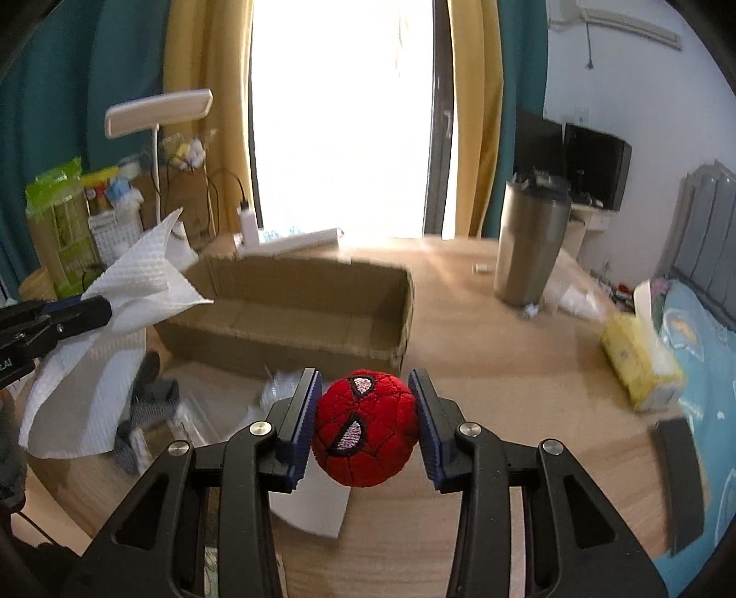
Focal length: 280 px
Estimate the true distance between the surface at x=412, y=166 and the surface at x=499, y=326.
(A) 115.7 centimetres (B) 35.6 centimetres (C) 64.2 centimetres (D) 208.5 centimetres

A

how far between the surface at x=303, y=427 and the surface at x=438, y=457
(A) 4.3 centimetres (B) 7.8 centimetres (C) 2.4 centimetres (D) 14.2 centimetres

A

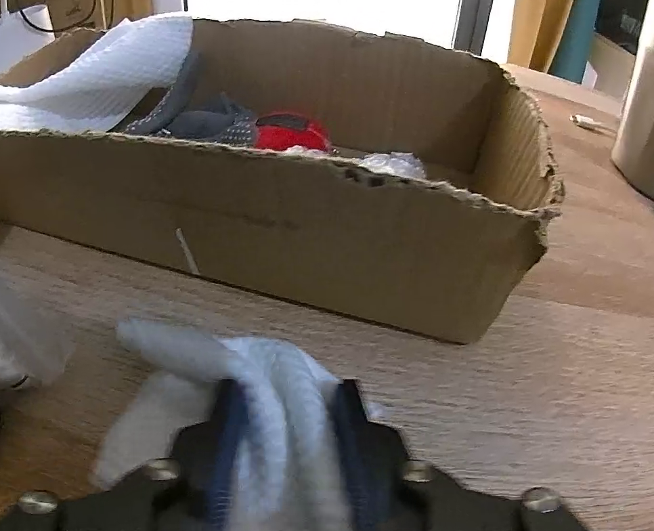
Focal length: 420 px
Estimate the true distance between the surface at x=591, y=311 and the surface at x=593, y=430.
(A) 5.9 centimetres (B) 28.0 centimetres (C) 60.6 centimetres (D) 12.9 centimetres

A

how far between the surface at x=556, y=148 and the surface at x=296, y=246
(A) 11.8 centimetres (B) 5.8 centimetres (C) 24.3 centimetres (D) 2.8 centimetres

C

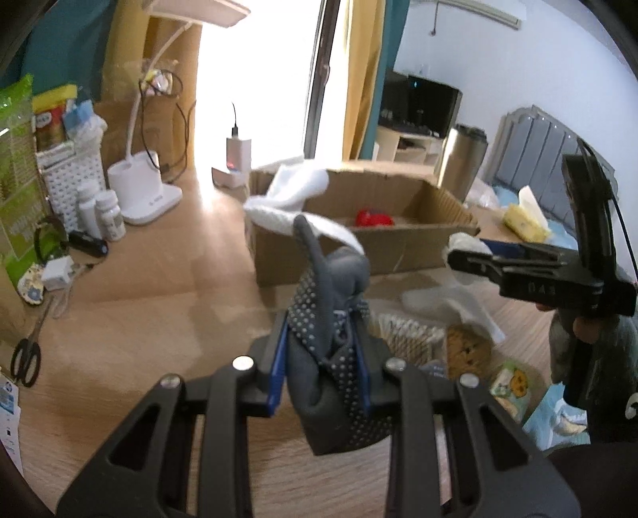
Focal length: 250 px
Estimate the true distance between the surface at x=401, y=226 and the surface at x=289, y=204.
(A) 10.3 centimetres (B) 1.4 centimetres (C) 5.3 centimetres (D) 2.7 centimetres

A

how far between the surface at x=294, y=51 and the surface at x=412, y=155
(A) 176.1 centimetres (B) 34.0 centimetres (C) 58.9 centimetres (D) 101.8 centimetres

D

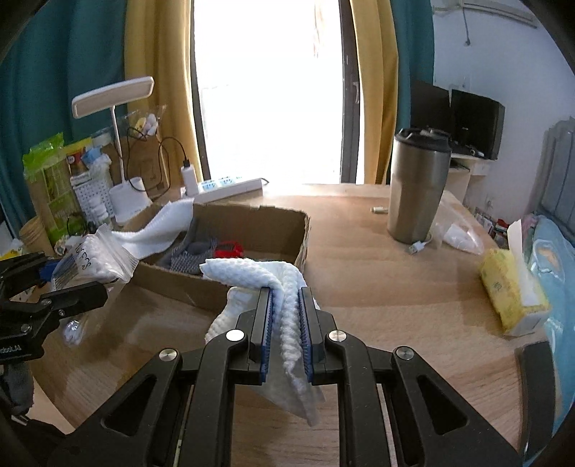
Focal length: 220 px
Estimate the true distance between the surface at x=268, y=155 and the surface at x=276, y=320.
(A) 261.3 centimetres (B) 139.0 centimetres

B

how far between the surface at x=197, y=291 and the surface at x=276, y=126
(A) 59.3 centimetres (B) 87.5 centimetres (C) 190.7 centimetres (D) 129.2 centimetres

D

